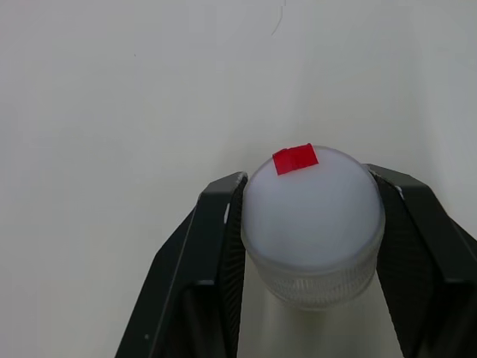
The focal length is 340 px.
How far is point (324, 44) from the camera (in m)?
0.151
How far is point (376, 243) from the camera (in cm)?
7.6
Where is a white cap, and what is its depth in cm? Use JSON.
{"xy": [312, 222], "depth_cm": 7.5}
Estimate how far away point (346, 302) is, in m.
0.081
